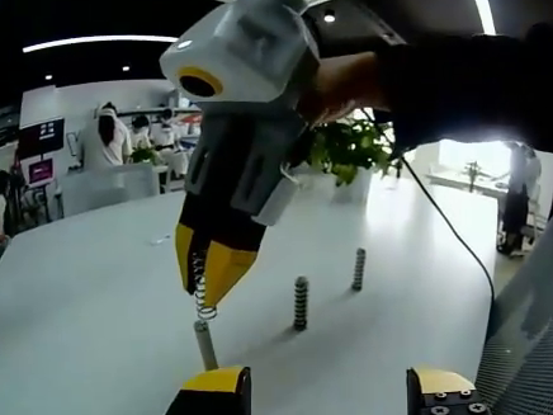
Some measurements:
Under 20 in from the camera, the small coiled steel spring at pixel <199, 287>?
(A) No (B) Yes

(B)

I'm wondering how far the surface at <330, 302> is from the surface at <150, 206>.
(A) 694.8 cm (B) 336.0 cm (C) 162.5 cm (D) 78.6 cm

(D)

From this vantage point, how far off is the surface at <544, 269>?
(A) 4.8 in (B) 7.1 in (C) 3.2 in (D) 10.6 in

(B)

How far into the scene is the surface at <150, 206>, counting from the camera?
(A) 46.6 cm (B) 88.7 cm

(B)

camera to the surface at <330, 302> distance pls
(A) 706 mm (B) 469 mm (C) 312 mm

(C)

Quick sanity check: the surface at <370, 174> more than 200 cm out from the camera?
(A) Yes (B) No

(B)

